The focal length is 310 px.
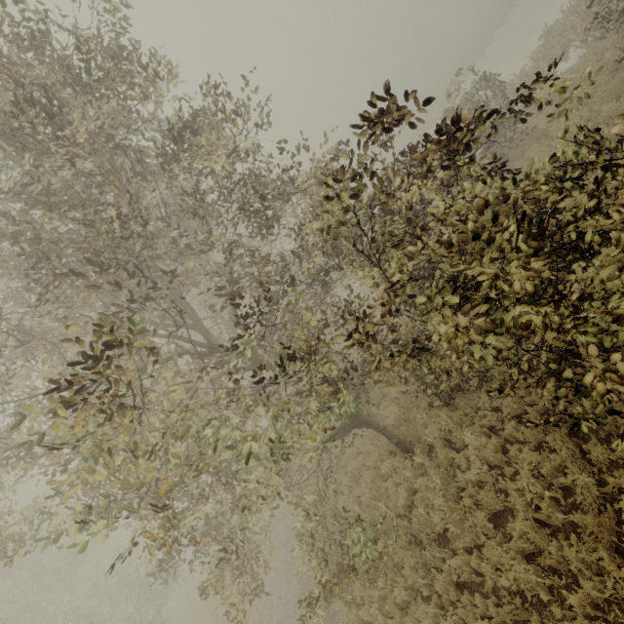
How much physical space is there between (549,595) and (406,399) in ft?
19.3

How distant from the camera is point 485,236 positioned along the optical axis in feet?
8.20

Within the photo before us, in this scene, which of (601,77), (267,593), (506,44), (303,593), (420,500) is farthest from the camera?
(506,44)

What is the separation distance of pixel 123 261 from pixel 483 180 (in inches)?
178

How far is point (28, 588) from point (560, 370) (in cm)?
2103

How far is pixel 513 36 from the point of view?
30.9 m

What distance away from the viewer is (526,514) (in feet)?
17.7

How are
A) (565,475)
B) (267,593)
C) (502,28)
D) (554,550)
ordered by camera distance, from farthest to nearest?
1. (502,28)
2. (267,593)
3. (565,475)
4. (554,550)

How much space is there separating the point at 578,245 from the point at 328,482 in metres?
7.31

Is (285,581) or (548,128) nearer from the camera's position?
(285,581)

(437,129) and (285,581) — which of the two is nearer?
(437,129)

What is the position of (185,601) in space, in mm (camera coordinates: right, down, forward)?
(-7702, 17634, 19031)

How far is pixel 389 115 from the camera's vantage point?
9.66ft

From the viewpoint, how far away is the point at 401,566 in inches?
281

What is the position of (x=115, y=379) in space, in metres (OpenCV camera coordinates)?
(-1.75, 0.60, 2.78)

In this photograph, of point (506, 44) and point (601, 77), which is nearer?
point (601, 77)

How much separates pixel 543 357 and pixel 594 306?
0.75 metres

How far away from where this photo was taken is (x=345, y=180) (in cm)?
294

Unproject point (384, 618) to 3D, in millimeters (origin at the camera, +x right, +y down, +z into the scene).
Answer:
(1606, 6780, 6898)

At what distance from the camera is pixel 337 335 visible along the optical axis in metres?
3.39

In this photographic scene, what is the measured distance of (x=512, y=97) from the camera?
16.2 metres

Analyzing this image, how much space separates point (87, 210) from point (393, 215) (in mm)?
4427
